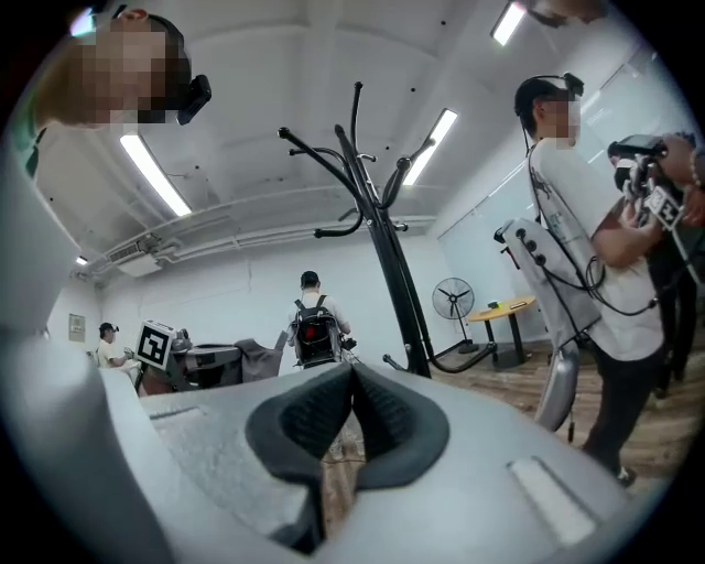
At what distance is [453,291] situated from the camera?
301.8 centimetres

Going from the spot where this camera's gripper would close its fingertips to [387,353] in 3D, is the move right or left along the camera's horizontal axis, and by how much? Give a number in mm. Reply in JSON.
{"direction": "right", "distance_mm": 591}

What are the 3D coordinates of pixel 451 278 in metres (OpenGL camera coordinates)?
(1.961, -0.001, -3.092)

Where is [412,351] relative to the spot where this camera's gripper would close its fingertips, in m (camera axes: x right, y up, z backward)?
(0.111, -0.080, -0.168)

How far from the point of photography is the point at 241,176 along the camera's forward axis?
2.174m

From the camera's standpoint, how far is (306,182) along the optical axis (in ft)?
9.167

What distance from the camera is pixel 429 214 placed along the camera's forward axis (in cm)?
344.8

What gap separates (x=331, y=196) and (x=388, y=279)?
3049 millimetres

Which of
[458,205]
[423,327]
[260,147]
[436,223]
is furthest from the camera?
[436,223]

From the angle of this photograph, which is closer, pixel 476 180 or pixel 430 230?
pixel 476 180

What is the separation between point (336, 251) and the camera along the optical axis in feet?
10.232

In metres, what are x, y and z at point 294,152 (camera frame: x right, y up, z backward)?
(-0.186, 0.391, -0.427)

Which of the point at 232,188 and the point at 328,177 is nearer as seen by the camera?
the point at 232,188

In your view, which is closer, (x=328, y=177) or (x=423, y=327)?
(x=423, y=327)

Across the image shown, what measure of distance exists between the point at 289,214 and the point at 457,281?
137.39 inches

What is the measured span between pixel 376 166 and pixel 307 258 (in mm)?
2233

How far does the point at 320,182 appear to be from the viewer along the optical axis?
2.896 meters

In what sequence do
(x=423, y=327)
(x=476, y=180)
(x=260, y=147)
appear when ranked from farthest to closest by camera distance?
(x=476, y=180)
(x=260, y=147)
(x=423, y=327)

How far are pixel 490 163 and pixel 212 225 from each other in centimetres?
491.7

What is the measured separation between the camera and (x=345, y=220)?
2.705m

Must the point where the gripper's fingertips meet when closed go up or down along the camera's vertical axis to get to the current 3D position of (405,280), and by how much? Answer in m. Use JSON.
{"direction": "up", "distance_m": 0.049}

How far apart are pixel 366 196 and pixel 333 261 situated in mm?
2751

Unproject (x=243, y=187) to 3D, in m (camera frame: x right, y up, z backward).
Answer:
(-1.930, 1.580, -2.375)

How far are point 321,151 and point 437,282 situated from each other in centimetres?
357.3

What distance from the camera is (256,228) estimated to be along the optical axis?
264.1 centimetres

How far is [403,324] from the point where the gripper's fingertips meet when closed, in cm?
21.2

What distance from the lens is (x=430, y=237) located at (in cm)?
370.0
